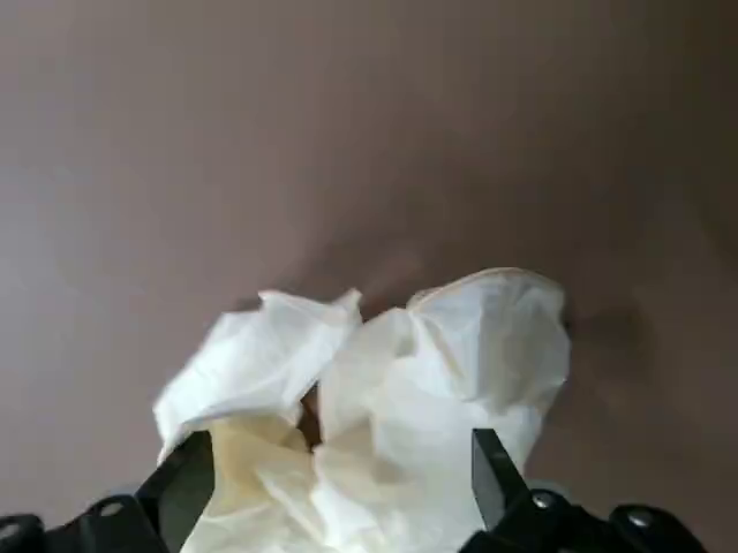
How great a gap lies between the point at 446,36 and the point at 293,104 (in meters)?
0.074

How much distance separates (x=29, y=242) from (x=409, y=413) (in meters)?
0.193

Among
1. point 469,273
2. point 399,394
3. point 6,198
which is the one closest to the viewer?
point 399,394

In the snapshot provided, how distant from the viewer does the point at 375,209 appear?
192mm

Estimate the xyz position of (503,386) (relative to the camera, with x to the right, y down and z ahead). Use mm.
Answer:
(45, 37, 152)

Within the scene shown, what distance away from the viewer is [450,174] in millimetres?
190

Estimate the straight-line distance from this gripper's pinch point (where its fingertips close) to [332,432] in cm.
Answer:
1.5

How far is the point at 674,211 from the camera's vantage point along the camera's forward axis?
0.179 m

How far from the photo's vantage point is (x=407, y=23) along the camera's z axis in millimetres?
196

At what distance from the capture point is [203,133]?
20.3cm

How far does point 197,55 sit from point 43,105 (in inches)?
3.15

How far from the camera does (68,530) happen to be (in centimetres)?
9.7

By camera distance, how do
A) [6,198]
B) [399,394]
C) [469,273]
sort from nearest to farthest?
[399,394] → [469,273] → [6,198]

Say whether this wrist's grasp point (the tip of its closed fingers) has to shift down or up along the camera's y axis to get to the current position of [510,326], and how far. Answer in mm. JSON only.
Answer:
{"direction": "up", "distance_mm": 38}

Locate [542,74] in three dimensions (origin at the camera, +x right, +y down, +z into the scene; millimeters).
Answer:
(73, -87, 188)

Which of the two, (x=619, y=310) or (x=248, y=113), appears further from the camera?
(x=248, y=113)

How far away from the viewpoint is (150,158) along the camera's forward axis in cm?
20.5

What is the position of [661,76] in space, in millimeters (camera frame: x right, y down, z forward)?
(121, -84, 184)

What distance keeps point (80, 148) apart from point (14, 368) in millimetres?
107

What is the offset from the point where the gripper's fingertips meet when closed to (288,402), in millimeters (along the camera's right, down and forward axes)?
(-23, -6, 18)

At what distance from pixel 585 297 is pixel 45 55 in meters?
0.273

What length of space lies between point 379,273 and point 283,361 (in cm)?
5.3

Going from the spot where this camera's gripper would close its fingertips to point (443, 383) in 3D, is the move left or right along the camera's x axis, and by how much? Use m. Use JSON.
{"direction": "right", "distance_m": 0.034}

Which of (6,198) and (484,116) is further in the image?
(6,198)

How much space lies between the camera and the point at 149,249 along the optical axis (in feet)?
0.661

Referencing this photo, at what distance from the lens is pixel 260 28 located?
0.668 feet
